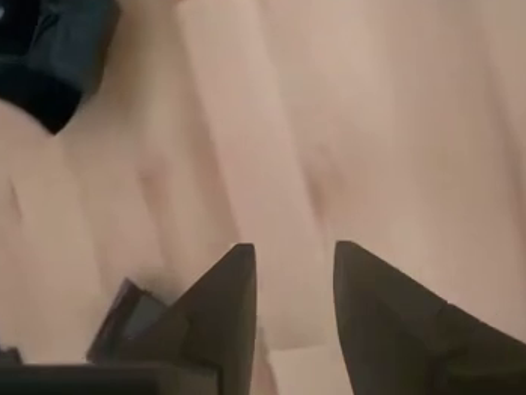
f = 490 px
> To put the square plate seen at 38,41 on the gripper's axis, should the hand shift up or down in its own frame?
up
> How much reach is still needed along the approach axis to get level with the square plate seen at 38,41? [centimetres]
16.2
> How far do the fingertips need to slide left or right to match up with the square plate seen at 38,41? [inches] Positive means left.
+4.8
